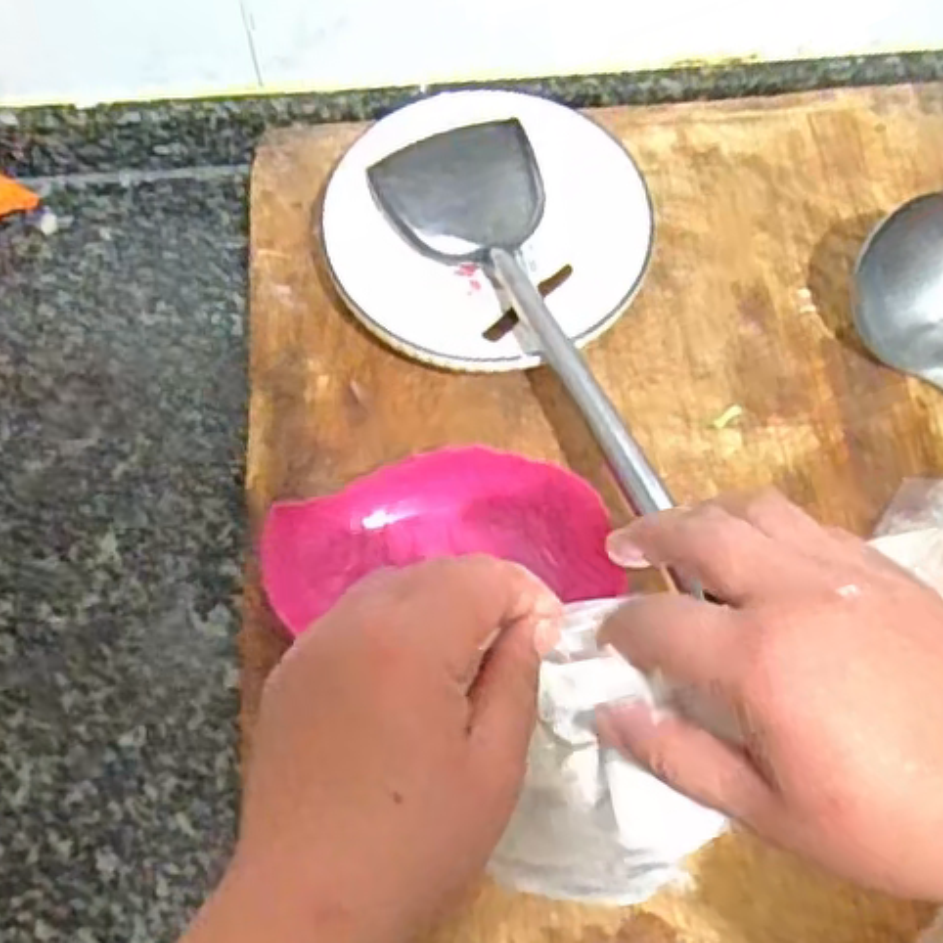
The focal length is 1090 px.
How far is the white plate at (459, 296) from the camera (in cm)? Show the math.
Opposite edges: (319, 229), (653, 229)
Actual span ~ 18.2 cm
Span in pixels = 653 - 319 = 334 px
Depth = focal length * actual span / span in pixels = 1090 * 18.2 / 334 = 59.4 cm
